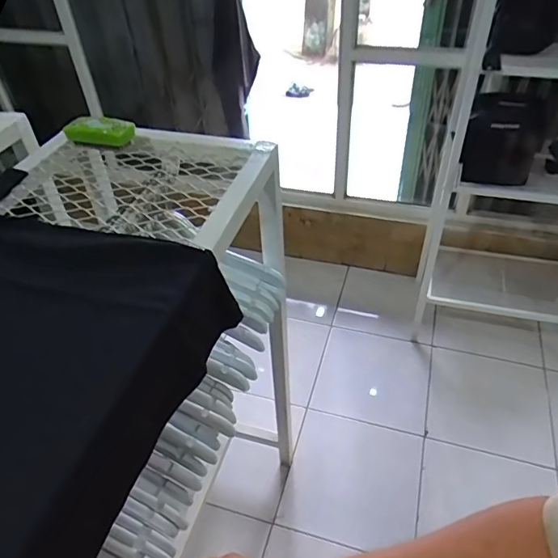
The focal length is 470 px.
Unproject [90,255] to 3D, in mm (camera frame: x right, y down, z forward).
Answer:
(-226, -28, 568)

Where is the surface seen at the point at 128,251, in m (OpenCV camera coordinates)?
(-0.180, -0.033, 0.569)

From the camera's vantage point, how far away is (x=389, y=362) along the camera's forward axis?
186.6 centimetres

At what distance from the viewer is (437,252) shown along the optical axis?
1983 mm

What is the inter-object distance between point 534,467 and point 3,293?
5.205 ft

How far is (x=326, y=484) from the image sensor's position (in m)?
1.573

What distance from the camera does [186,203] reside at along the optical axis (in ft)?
2.223

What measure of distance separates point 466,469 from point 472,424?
6.35 inches

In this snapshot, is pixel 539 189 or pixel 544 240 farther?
pixel 544 240

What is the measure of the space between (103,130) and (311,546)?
1.201 metres

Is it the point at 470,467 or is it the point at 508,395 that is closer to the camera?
the point at 470,467

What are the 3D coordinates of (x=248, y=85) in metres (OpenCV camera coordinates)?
(-0.137, -0.872, 2.138)

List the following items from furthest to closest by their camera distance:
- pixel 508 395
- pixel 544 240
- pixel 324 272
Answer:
pixel 324 272 > pixel 544 240 > pixel 508 395

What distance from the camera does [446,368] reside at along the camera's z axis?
5.970 ft

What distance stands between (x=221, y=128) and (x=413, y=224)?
992mm

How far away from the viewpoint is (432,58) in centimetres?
167.1

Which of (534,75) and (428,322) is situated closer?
(534,75)

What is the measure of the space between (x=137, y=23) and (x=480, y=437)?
2192mm

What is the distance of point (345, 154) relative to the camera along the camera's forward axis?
1.787m

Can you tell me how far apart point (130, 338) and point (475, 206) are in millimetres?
1737

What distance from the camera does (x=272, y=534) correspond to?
133.5 centimetres

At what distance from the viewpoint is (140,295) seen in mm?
531

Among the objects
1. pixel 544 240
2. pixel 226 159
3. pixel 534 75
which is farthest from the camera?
pixel 544 240
